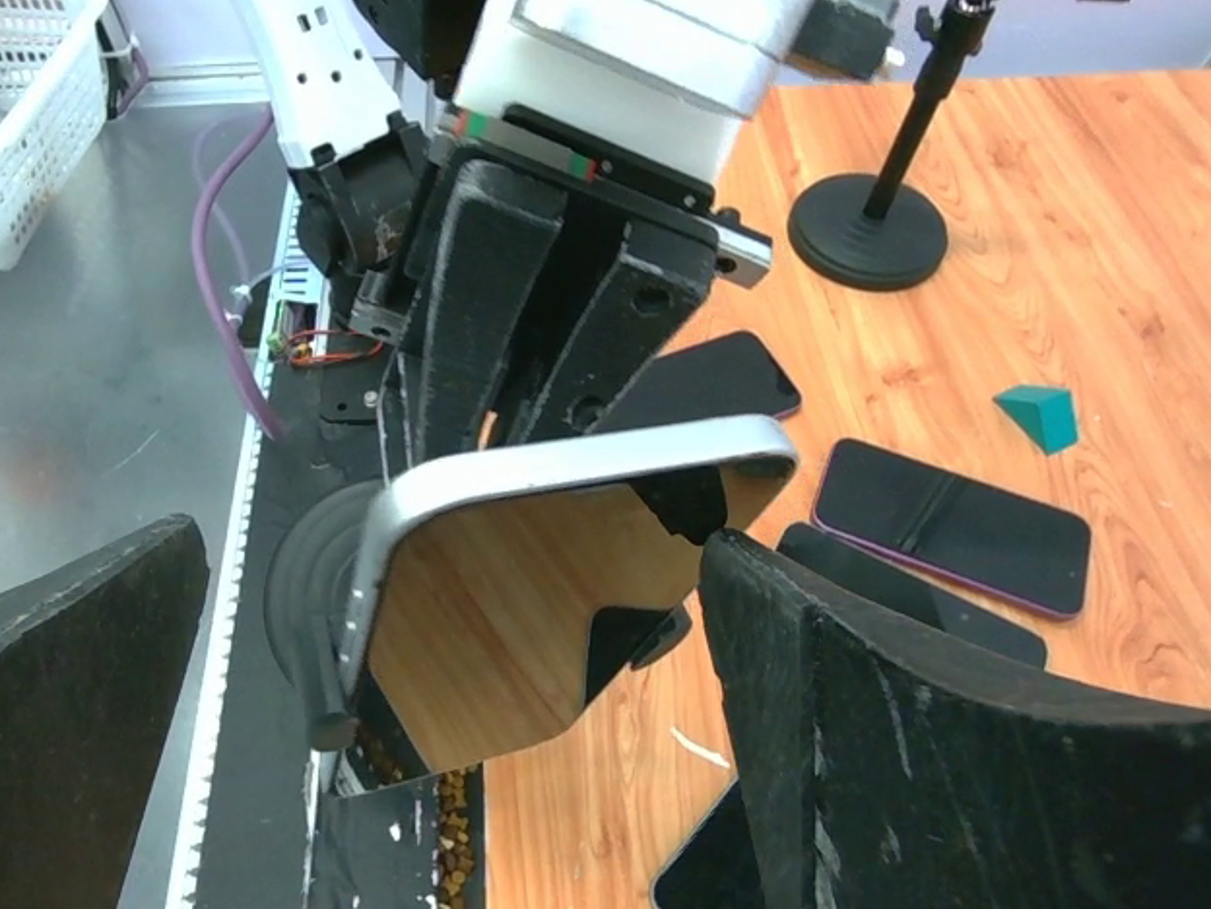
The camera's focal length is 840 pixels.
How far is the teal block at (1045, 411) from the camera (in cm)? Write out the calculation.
Actual size: about 4.7 cm
Edge pixels: (1020, 384), (1075, 442)
Size in the image = sqrt((1075 - 1020)^2 + (442 - 384)^2) = 80 px
Distance = focal length * actual size / size in the image = 840 * 4.7 / 80 = 49.4 cm
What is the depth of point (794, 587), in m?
0.108
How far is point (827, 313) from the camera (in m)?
0.582
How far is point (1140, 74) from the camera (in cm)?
71.8
